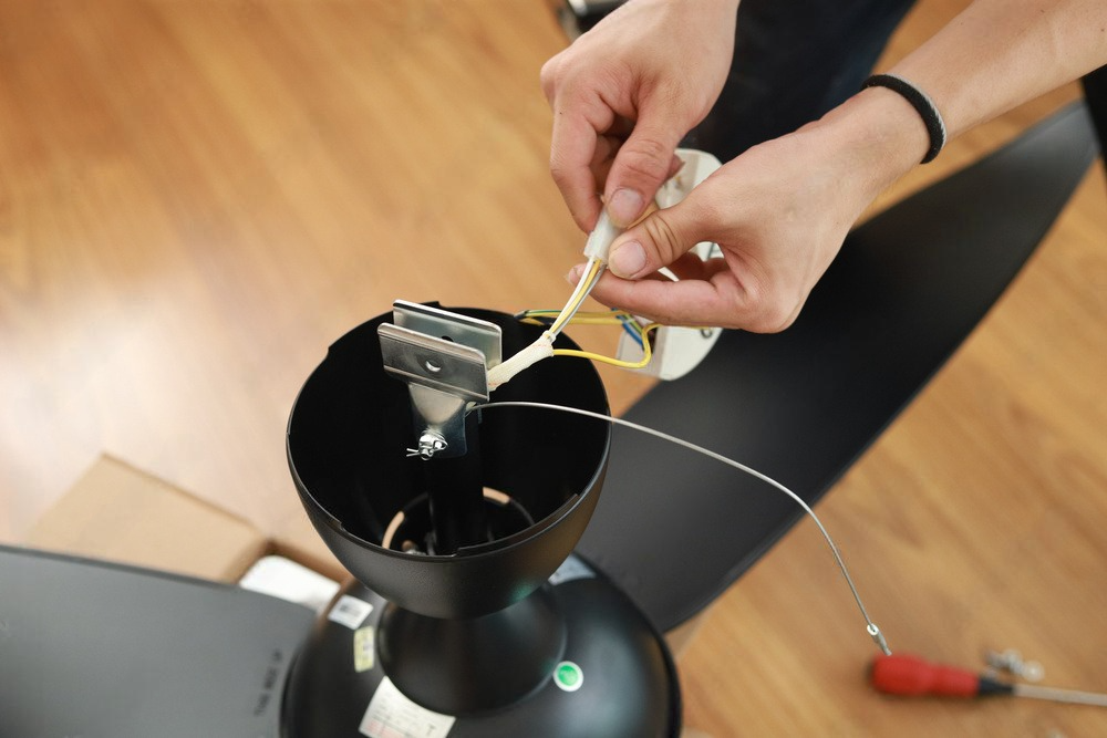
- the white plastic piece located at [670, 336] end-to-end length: 0.125 m
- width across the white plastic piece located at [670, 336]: 0.044 m
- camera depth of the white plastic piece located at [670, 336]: 0.657 m
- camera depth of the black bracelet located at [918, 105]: 0.568 m
